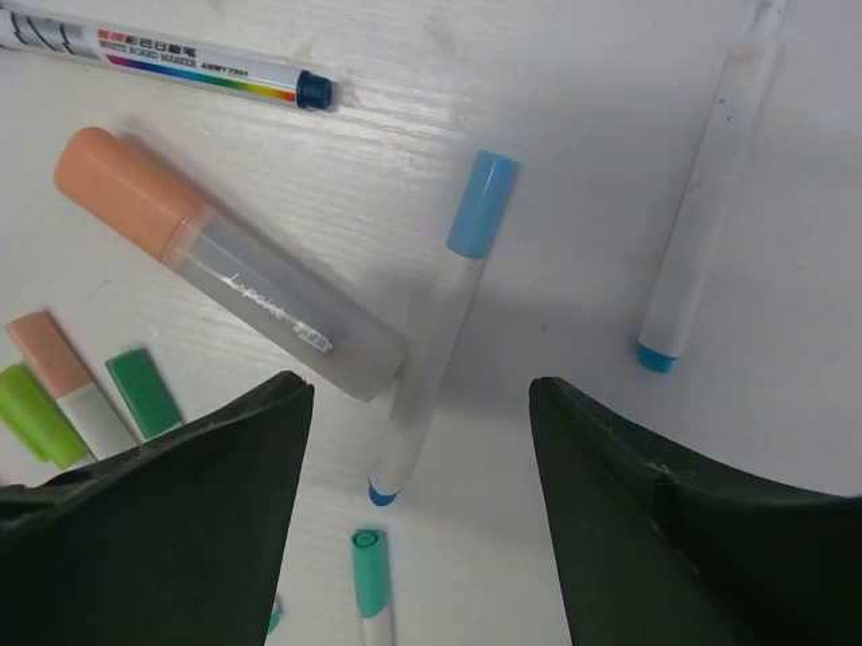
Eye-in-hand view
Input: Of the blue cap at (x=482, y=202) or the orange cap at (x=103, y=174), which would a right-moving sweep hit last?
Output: The blue cap
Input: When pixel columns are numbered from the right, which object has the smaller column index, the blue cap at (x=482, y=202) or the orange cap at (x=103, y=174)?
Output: The blue cap
